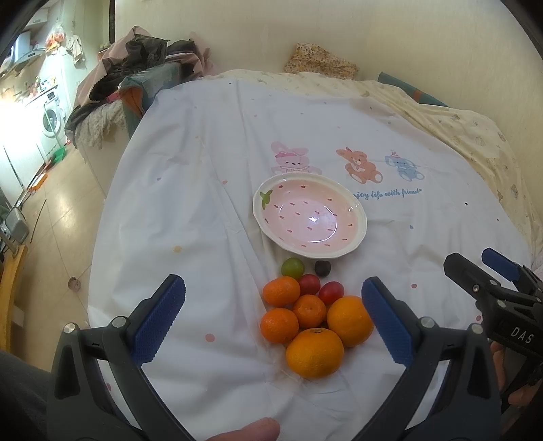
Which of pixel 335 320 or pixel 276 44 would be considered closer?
pixel 335 320

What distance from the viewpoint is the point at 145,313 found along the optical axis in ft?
0.223

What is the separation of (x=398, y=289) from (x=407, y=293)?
2.0 centimetres

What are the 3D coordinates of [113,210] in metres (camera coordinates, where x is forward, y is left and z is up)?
(0.290, 0.281, 0.012)

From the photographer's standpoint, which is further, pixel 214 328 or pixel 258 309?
pixel 258 309

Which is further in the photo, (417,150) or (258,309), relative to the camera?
(417,150)

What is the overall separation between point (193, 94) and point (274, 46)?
1.116 meters

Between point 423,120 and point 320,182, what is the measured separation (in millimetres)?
778

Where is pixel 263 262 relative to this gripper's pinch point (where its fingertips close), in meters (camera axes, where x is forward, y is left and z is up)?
(0.158, 0.013, -0.027)

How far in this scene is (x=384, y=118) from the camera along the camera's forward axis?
2.382 feet

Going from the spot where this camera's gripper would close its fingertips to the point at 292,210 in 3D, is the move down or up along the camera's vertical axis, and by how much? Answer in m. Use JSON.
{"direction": "up", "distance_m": 0.047}

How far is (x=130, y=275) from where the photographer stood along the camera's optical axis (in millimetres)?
223

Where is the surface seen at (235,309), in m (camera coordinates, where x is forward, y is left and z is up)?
(0.228, 0.044, -0.109)

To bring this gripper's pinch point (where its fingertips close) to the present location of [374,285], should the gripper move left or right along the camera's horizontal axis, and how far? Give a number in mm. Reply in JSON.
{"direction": "right", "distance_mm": 51}

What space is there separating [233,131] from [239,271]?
0.379 metres

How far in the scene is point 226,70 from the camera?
1249mm

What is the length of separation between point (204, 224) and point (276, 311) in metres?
0.165

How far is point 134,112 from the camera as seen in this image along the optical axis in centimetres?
36.5

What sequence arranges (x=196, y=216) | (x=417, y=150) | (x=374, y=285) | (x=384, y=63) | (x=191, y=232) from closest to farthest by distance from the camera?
(x=374, y=285) → (x=191, y=232) → (x=196, y=216) → (x=417, y=150) → (x=384, y=63)

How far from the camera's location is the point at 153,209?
11.91 inches

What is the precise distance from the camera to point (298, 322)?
0.734 ft

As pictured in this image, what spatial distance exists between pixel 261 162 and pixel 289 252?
22.5 cm

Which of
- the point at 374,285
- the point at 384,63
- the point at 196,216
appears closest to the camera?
the point at 374,285

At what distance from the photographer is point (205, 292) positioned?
0.763 ft

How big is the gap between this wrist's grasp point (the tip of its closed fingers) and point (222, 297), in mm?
134

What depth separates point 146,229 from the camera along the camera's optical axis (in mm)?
274

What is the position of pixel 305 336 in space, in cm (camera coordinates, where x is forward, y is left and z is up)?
(18.4, -3.3, -11.9)
